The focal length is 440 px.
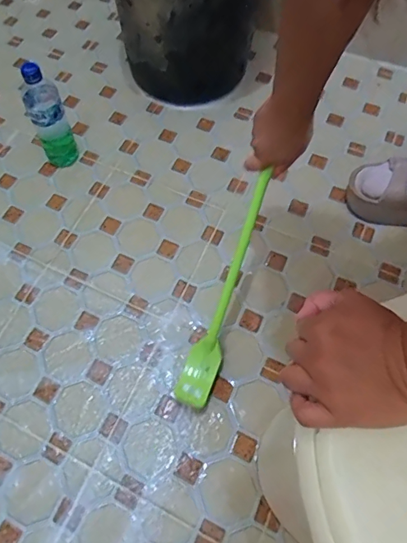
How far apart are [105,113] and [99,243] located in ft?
1.08

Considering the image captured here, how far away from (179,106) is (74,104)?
0.780 ft

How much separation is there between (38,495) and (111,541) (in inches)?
4.73

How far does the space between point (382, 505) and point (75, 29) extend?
1136 millimetres

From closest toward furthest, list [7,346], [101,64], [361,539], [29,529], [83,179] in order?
[361,539], [29,529], [7,346], [83,179], [101,64]

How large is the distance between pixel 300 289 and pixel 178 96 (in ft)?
1.61

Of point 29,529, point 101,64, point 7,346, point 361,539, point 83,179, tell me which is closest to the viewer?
point 361,539

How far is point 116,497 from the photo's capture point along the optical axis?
2.078 feet

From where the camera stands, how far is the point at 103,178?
0.87 m

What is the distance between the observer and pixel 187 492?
0.64 meters

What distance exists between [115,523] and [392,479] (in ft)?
1.45

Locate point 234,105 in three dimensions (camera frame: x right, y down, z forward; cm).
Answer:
(6.6, -37.0, 95.4)

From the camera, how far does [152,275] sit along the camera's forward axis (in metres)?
0.78

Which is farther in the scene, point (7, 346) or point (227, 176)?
point (227, 176)

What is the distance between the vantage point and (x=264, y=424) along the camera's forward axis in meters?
0.68

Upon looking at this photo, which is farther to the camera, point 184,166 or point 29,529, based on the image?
point 184,166

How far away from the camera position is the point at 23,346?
0.72 metres

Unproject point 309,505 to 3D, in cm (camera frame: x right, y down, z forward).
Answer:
(7.1, 15.9, 31.9)

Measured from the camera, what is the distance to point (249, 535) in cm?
62.4

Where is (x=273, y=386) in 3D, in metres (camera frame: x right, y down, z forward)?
(0.105, 0.174, 0.702)

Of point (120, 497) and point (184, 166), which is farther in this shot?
point (184, 166)

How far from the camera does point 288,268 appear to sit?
79.7 cm

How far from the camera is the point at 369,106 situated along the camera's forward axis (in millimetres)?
966
